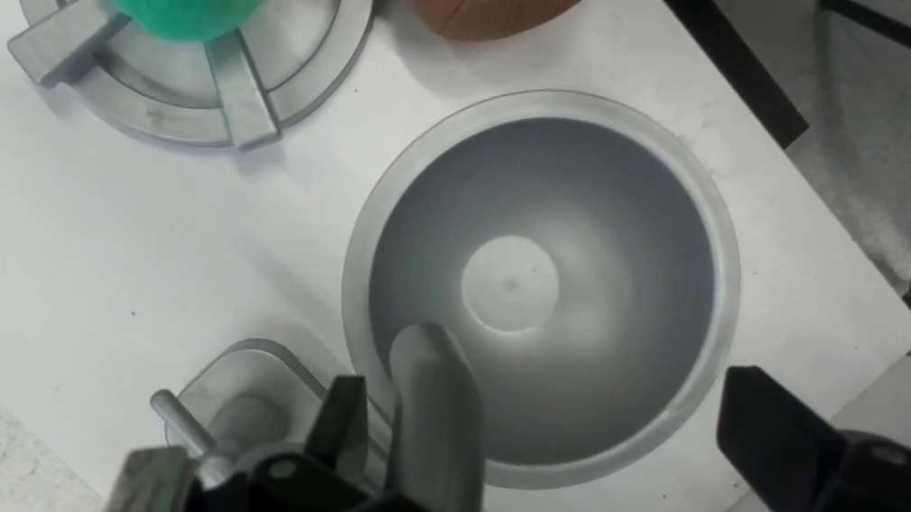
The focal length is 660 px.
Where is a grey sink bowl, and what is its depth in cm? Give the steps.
Location: (540, 104)
Edge pixels: (375, 185), (710, 385)
Size in the image = √((710 - 375)² + (385 - 185)²) = 390 px
Actual size ≈ 16.5 cm
Distance from the camera = focal length × actual size / size in the image = 660 × 16.5 / 390 = 27.9 cm
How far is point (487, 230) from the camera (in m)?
0.306
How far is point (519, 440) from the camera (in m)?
0.297
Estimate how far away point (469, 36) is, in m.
0.244
